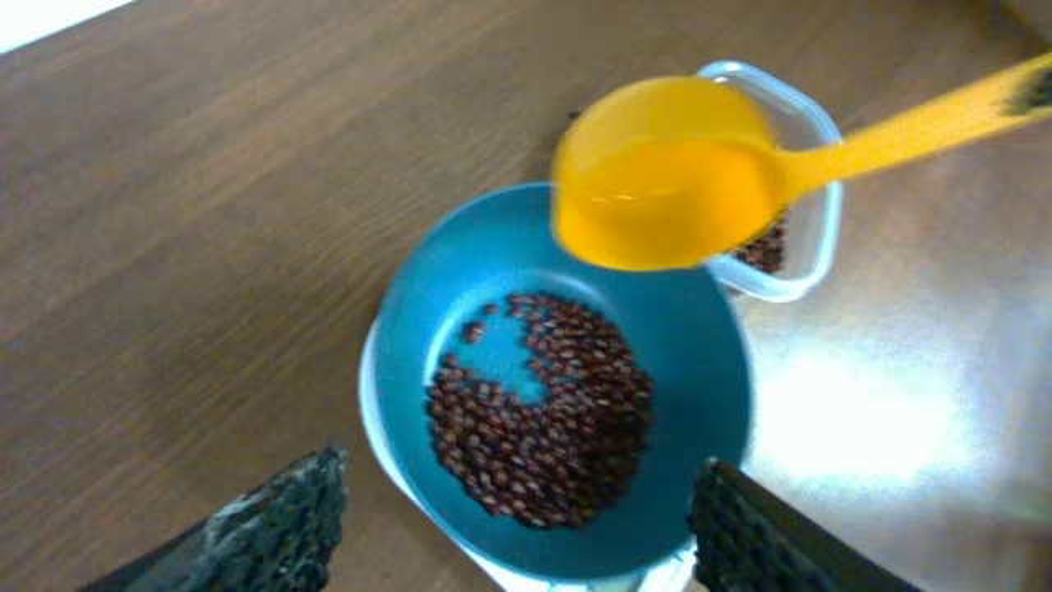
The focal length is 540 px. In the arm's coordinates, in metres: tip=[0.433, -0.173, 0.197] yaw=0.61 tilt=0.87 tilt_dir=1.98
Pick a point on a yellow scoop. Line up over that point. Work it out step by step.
Yellow scoop: pixel (678, 178)
Going straight down, the gripper lands at: (446, 503)
Offset right in the image: about 0.046 m
Offset up in the image: about 0.081 m
Image right, in the arm's axes = (cos(yaw), sin(yaw)) = (cos(0.61), sin(0.61)) = (0.820, 0.573)
Image up, in the arm's axes = (-sin(yaw), cos(yaw)) = (-0.573, 0.820)
Move = offset right * image right + offset up * image up = 0.046 * (0.820, 0.573) + 0.081 * (-0.573, 0.820) = (-0.009, 0.093) m
Target = tip + move = (0.433, -0.173) + (-0.009, 0.093) = (0.424, -0.080) m
Length of the move = sqrt((-0.009)^2 + 0.093^2) = 0.093 m
Lined up before the move (within 0.02 m)? 0.093 >= 0.02, so no
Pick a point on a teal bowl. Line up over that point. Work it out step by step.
Teal bowl: pixel (490, 255)
Going straight down, the gripper lands at: (446, 503)
Offset right in the image: about 0.016 m
Offset up in the image: about 0.119 m
Image right, in the arm's axes = (cos(yaw), sin(yaw)) = (cos(0.61), sin(0.61)) = (0.820, 0.573)
Image up, in the arm's axes = (-sin(yaw), cos(yaw)) = (-0.573, 0.820)
Move = offset right * image right + offset up * image up = 0.016 * (0.820, 0.573) + 0.119 * (-0.573, 0.820) = (-0.055, 0.107) m
Target = tip + move = (0.433, -0.173) + (-0.055, 0.107) = (0.378, -0.066) m
Length of the move = sqrt((-0.055)^2 + 0.107^2) = 0.120 m
Lined up before the move (within 0.02 m)? 0.120 >= 0.02, so no
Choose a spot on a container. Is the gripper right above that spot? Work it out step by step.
Container: pixel (801, 122)
Going straight down, the gripper lands at: (446, 503)
Offset right in the image: about 0.231 m
Offset up in the image: about 0.250 m
Image right, in the arm's axes = (cos(yaw), sin(yaw)) = (cos(0.61), sin(0.61)) = (0.820, 0.573)
Image up, in the arm's axes = (-sin(yaw), cos(yaw)) = (-0.573, 0.820)
Move = offset right * image right + offset up * image up = 0.231 * (0.820, 0.573) + 0.250 * (-0.573, 0.820) = (0.046, 0.337) m
Target = tip + move = (0.433, -0.173) + (0.046, 0.337) = (0.479, 0.164) m
Length of the move = sqrt(0.046^2 + 0.337^2) = 0.340 m
Lined up (within 0.02 m)? 0.340 >= 0.02, so no
